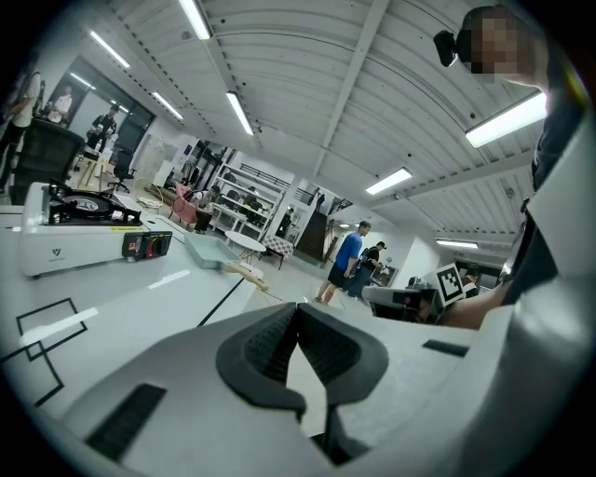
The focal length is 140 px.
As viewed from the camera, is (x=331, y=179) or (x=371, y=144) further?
(x=331, y=179)

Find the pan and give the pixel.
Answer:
(209, 250)

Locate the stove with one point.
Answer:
(83, 233)

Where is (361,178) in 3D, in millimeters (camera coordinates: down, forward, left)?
(-1408, 3122, -1588)

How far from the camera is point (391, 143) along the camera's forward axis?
1.718m

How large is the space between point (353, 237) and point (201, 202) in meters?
2.923

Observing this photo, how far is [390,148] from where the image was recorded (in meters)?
1.838

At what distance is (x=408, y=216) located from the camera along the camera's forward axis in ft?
11.468

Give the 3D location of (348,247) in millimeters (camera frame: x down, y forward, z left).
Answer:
(187, 2215, -849)

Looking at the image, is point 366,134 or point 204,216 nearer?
point 366,134

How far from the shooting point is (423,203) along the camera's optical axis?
2595 millimetres

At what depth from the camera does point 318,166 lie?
127.52 inches

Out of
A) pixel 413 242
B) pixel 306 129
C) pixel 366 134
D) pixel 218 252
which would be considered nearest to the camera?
pixel 218 252

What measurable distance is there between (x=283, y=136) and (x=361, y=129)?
72.66 inches

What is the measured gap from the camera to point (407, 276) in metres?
3.296

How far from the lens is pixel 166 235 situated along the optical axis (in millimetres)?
286

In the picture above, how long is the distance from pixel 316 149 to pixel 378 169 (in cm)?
143.2

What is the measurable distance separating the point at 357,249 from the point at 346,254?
19.4 centimetres

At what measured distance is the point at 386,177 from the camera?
201.5 cm
